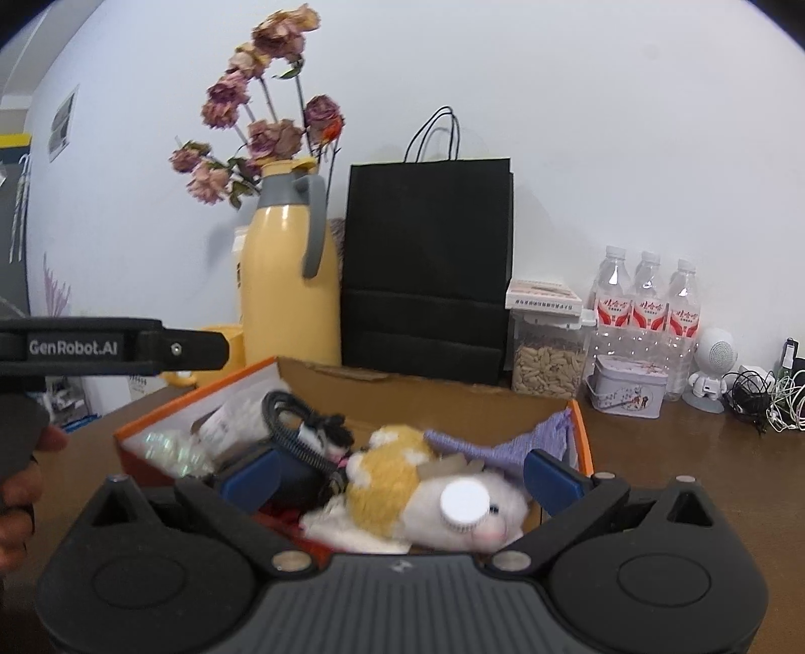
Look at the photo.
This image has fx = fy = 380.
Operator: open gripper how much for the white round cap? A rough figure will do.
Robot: My estimate is 3 centimeters.
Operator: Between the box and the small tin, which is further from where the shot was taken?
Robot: I'd go with the small tin.
